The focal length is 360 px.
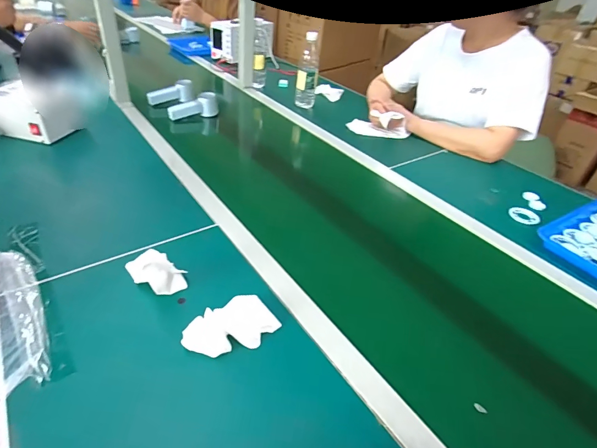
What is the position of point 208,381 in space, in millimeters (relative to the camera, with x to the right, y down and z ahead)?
(-111, 192, 438)

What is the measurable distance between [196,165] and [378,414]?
3.210ft

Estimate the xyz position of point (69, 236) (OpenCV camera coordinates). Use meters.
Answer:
(-0.414, 0.023, 0.631)

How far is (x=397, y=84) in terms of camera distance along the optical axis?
1.277 meters

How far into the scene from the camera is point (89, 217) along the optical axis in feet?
2.227

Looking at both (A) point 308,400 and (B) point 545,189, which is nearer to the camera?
(A) point 308,400

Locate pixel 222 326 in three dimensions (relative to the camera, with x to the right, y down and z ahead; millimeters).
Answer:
(-103, 137, 482)

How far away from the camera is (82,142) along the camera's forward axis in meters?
0.899

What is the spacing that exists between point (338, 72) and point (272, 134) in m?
1.353

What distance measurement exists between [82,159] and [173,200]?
294 mm

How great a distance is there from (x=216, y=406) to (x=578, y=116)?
2780mm

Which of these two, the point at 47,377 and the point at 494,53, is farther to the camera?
the point at 494,53

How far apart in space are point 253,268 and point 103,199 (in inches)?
14.85

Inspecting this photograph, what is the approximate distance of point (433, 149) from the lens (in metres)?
1.068

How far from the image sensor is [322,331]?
1.669 ft

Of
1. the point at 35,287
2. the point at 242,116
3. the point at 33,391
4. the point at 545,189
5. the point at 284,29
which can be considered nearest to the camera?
the point at 33,391

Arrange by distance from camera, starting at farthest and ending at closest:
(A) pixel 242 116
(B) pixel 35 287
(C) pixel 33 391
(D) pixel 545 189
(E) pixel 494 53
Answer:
(A) pixel 242 116 → (E) pixel 494 53 → (D) pixel 545 189 → (B) pixel 35 287 → (C) pixel 33 391

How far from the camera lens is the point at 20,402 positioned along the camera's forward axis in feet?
1.286

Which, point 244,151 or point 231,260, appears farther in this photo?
point 244,151

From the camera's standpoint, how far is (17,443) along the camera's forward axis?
358 mm

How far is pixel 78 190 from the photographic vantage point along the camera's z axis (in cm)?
74.6

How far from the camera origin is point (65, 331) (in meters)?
0.471

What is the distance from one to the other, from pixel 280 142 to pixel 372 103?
15.44 inches
